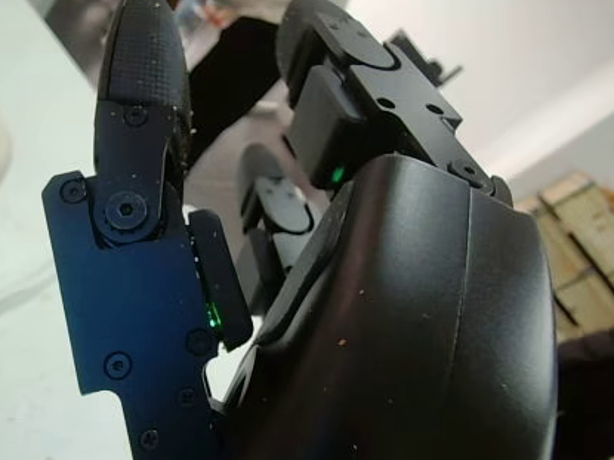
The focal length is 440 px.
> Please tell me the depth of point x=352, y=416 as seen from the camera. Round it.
5 cm
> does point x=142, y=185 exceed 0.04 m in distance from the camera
yes
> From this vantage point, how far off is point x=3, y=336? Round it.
26 cm
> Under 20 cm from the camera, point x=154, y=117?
yes
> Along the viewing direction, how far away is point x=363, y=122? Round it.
9 cm
